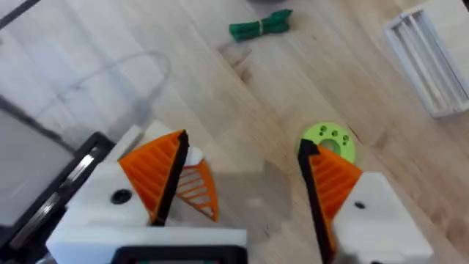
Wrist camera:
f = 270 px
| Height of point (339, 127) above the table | 20 mm |
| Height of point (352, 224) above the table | 312 mm |
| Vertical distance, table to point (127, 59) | 0 mm |
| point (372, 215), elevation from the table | 310 mm |
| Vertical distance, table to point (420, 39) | 29 mm |
